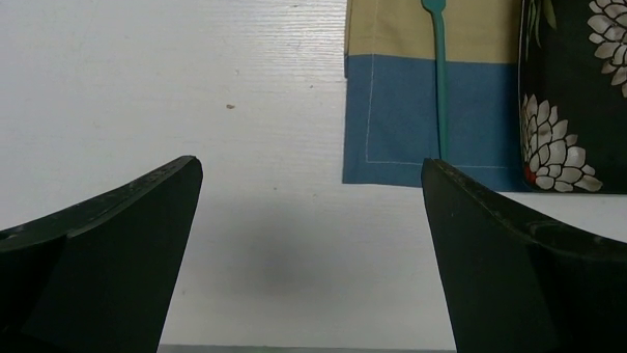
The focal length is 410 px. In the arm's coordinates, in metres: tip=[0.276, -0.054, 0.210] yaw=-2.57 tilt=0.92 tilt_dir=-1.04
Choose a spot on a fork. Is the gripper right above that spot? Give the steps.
Fork: at (433, 0)
Where the gripper would land: (307, 148)
Offset right in the picture ≈ 0.105 m
Offset up in the picture ≈ 0.125 m
Picture right, in the arm's axes = (cos(yaw), sin(yaw)) = (cos(-2.57), sin(-2.57)) = (-0.841, -0.541)
Picture up, in the arm's axes = (-sin(yaw), cos(yaw)) = (0.541, -0.841)
Move = offset right × picture right + offset up × picture up = 0.105 × (-0.841, -0.541) + 0.125 × (0.541, -0.841) = (-0.021, -0.162) m
Goal = tip + move = (0.276, -0.054) + (-0.021, -0.162) = (0.255, -0.216) m
Distance to move = √((-0.021)² + (-0.162)²) = 0.163 m
Lined up (within 0.02 m)? 0.163 ≥ 0.02, so no
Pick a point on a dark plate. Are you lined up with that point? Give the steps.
Dark plate: at (591, 60)
Where the gripper would land: (307, 148)
Offset right in the picture ≈ 0.240 m
Offset up in the picture ≈ 0.075 m
Picture right, in the arm's axes = (cos(yaw), sin(yaw)) = (cos(-2.57), sin(-2.57)) = (-0.841, -0.541)
Picture up, in the arm's axes = (-sin(yaw), cos(yaw)) = (0.541, -0.841)
Move = offset right × picture right + offset up × picture up = 0.240 × (-0.841, -0.541) + 0.075 × (0.541, -0.841) = (-0.161, -0.193) m
Goal = tip + move = (0.276, -0.054) + (-0.161, -0.193) = (0.115, -0.247) m
Distance to move = √((-0.161)² + (-0.193)²) = 0.251 m
Lined up (within 0.02 m)? 0.251 ≥ 0.02, so no
